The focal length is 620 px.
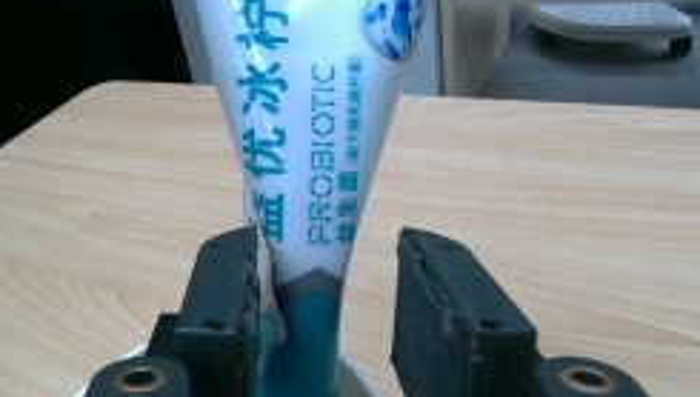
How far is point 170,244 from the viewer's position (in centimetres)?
34.2

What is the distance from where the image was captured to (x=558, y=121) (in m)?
0.397

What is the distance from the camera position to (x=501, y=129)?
1.305ft

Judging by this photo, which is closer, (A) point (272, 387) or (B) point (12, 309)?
(A) point (272, 387)

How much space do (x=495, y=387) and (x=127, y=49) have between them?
5.110 ft

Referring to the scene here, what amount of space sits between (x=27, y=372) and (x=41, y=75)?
4.455 ft

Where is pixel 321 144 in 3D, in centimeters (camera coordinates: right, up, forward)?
(-0.4, 0.7, 8.2)

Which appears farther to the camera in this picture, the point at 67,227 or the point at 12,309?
the point at 67,227

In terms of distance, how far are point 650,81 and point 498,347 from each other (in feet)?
5.837

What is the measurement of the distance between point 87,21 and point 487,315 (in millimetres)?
1468

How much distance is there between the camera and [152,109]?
501mm

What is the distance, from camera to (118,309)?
0.987 feet

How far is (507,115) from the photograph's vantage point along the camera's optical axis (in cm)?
41.0

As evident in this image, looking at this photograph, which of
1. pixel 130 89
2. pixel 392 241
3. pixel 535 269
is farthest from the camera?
pixel 130 89

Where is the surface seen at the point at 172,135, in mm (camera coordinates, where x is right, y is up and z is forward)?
(-133, 47, 456)

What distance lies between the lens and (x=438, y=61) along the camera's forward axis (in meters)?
1.451

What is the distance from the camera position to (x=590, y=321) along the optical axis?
26.2cm

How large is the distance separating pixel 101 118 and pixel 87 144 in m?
0.045

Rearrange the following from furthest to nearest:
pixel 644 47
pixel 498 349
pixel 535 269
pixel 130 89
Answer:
pixel 644 47 → pixel 130 89 → pixel 535 269 → pixel 498 349

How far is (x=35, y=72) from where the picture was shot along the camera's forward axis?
1422mm

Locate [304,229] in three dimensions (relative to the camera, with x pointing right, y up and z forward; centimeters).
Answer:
(-0.6, -0.4, 8.5)

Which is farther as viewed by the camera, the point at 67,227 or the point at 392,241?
the point at 67,227

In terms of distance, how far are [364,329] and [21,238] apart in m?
0.234
